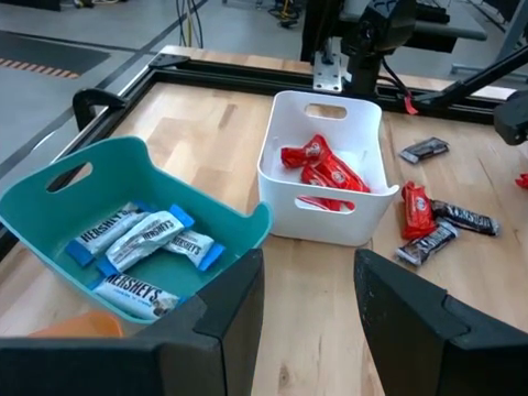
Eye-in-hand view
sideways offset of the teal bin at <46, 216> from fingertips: left 223 millimetres
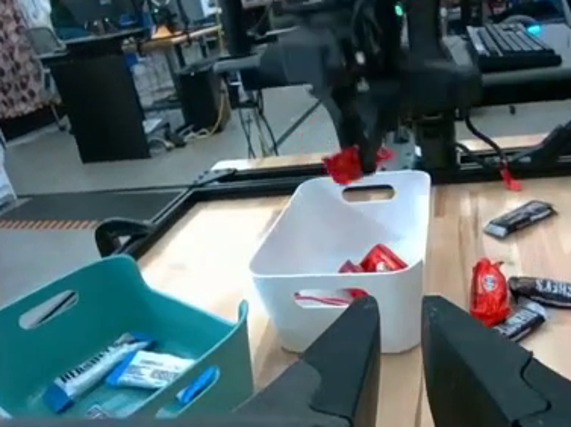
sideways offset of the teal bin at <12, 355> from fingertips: left 283 millimetres
